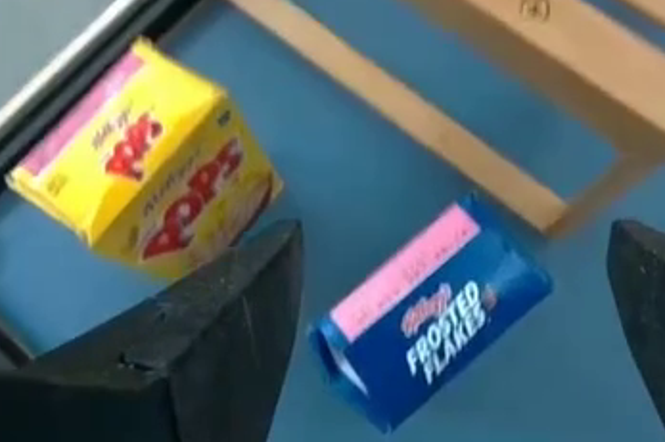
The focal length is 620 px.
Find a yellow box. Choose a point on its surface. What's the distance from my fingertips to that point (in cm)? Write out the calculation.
Where the fingertips would meet: at (459, 247), depth: about 11.0 cm
Yellow box: at (148, 171), depth: about 21.2 cm
Forward = object depth - fingertip depth = 21.2 - 11.0 = 10.2 cm
Right of the fingertips: about -9.7 cm
Down from the fingertips: about -0.8 cm
Straight-line distance = sqrt(forward^2 + right^2 + down^2) = sqrt(10.2^2 + (-9.7)^2 + (-0.8)^2) = 14.1 cm
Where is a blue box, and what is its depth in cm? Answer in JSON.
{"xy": [426, 314], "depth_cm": 19.0}
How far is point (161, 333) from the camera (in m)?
0.065
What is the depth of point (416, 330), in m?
0.189
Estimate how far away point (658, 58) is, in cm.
16.6
